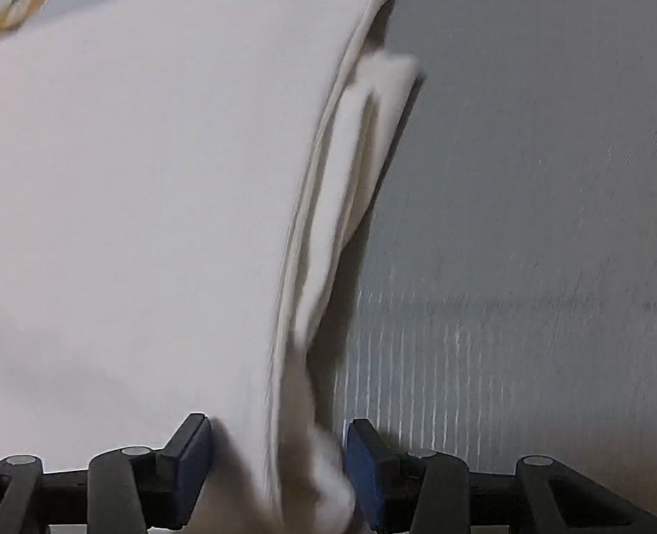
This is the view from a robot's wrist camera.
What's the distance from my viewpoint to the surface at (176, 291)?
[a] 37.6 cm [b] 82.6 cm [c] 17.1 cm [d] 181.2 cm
[c] 17.1 cm
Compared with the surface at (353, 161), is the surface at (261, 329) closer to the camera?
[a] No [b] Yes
[b] Yes
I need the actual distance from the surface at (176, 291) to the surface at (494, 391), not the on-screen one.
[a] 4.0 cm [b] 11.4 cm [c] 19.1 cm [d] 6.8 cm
[b] 11.4 cm
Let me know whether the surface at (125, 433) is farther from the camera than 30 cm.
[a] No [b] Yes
[a] No
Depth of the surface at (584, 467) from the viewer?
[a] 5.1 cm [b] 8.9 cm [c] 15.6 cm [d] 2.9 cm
[c] 15.6 cm
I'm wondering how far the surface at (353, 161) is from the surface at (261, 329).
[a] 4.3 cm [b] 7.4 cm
[b] 7.4 cm
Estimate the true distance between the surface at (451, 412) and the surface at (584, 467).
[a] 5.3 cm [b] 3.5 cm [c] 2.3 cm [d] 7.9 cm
[a] 5.3 cm
